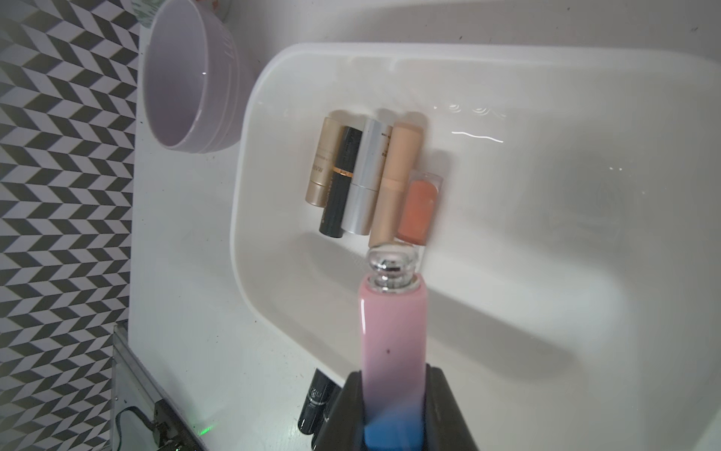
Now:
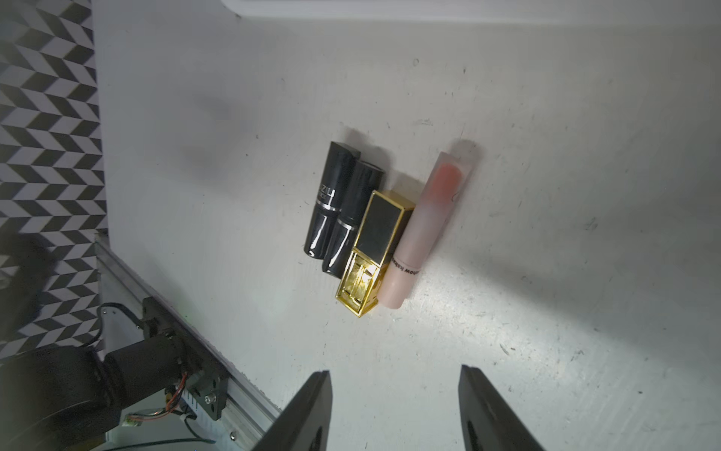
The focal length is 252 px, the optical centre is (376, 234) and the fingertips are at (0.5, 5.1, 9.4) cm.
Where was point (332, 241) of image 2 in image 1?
[318, 429]
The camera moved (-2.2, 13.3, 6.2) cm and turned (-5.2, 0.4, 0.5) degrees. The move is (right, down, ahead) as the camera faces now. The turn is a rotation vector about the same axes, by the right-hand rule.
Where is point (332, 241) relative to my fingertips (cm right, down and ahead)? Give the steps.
In image 1: (318, 429)
Lens distortion: small, but non-square pixels can throw off triangulation
Estimated depth ≈ 16.9 cm
Right of the camera = (x - centre x) × depth / focal length = (332 - 376) × 16.9 / 252 = -3.0 cm
Down from the camera = (y - centre y) × depth / focal length = (241 - 234) × 16.9 / 252 = 0.5 cm
Offset = (right, down, depth) - fingertips = (-3.0, 0.5, 16.9) - (0.5, 5.1, 9.4) = (-3.5, -4.6, 7.5) cm
Would closing now pinch that exact spot? no
